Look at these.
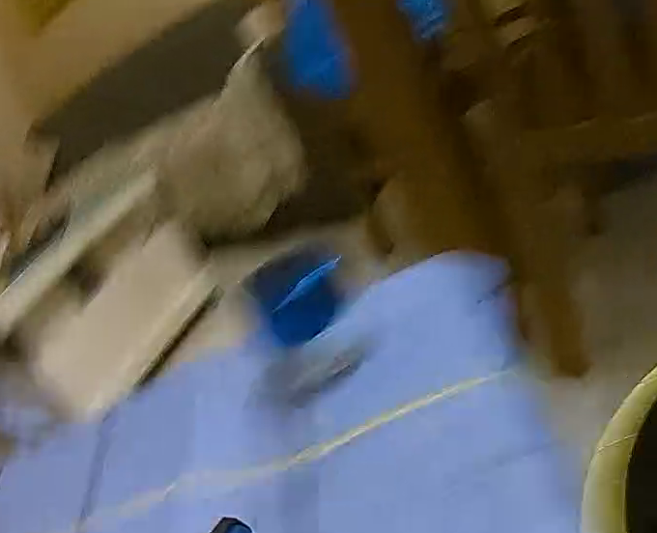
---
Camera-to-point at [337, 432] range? around 290 mm
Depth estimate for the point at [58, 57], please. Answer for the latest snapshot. around 3017 mm
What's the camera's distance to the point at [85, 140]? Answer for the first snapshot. around 2930 mm
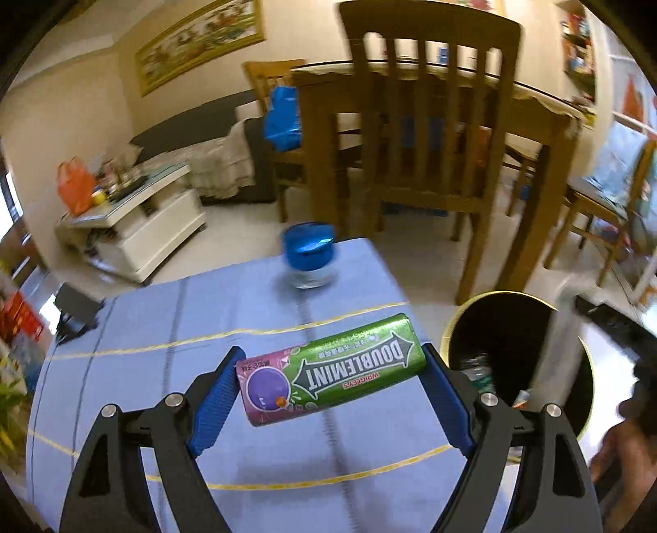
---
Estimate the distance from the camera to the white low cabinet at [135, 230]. around 969 mm
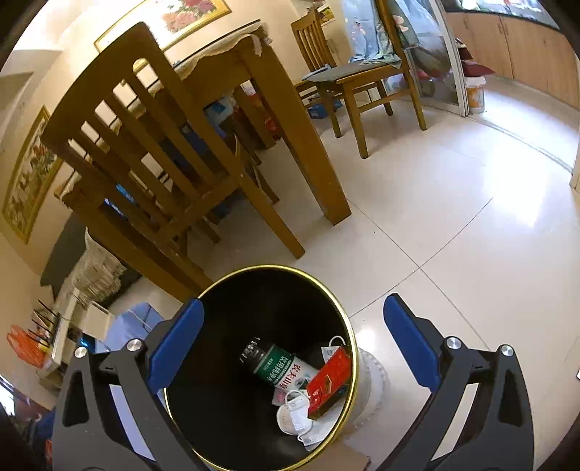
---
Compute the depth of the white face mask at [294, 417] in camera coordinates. around 225 mm
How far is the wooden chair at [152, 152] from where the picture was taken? around 458 mm
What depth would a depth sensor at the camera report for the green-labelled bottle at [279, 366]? around 282 mm
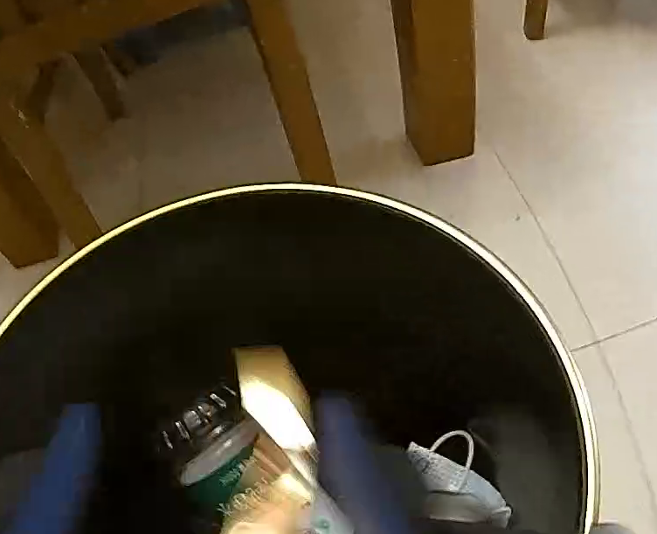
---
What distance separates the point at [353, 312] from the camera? around 253 mm
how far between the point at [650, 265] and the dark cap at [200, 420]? around 664 mm
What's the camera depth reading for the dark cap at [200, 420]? around 268 mm
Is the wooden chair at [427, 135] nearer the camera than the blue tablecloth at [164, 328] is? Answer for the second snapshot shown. no
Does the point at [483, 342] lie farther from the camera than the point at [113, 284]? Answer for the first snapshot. no
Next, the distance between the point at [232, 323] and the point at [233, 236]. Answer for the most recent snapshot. around 52 mm
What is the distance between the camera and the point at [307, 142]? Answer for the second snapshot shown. around 631 mm
